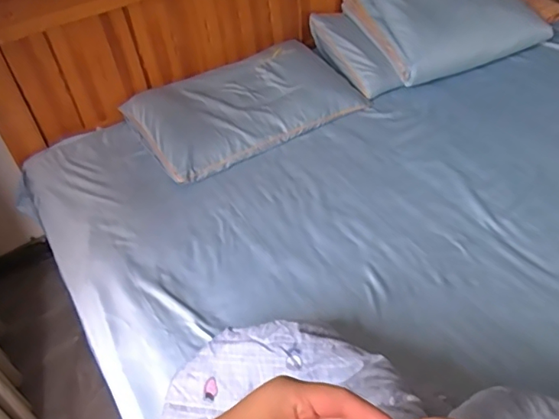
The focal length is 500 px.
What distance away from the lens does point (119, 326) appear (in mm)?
1029

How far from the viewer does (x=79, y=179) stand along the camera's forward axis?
4.295 feet

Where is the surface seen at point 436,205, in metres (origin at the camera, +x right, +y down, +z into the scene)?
(0.381, -0.010, 1.239)

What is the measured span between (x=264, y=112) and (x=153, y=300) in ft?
2.109

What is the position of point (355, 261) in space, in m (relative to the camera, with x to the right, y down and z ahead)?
(0.171, 0.116, 1.138)

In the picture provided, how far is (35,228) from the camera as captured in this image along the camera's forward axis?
1627 millimetres

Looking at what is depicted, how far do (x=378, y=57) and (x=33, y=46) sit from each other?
3.319 feet

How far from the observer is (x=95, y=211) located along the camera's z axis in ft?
4.061

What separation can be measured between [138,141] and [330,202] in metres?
0.573

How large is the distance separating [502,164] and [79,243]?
3.662 feet

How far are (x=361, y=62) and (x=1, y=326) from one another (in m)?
1.340

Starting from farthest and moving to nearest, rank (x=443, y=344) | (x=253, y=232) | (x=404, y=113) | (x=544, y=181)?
1. (x=404, y=113)
2. (x=544, y=181)
3. (x=253, y=232)
4. (x=443, y=344)

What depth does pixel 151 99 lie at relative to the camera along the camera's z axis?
4.687 ft

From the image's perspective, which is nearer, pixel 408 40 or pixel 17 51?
pixel 17 51

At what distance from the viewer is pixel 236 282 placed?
1100 millimetres

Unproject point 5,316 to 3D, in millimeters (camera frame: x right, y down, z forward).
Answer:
(-848, 333, 1523)

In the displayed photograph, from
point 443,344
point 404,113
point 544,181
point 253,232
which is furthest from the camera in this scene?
point 404,113

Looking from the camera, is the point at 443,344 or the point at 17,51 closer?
the point at 443,344

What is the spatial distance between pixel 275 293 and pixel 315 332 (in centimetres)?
23.0

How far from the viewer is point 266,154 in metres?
1.363

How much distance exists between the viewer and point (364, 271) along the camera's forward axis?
3.667 feet

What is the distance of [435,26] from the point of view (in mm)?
1535

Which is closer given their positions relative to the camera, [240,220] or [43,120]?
[240,220]
